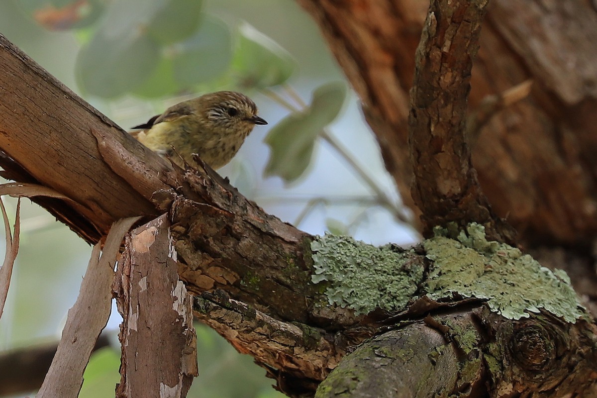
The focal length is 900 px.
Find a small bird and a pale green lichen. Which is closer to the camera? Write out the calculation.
Small bird: pixel (201, 128), depth: about 59.3 cm
Pale green lichen: pixel (496, 275), depth: about 45.5 cm
Depths: 45.5 < 59.3
Closer: pale green lichen
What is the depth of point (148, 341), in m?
0.378
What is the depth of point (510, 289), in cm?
44.5
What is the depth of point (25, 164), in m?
0.405
